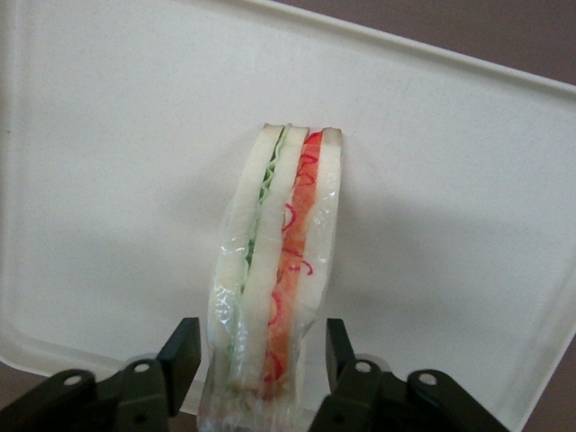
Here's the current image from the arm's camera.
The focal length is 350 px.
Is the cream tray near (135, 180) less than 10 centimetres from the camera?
no
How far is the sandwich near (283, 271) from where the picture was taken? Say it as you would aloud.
fourteen centimetres
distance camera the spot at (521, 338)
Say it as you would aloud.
twenty-three centimetres
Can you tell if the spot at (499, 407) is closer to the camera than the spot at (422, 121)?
no
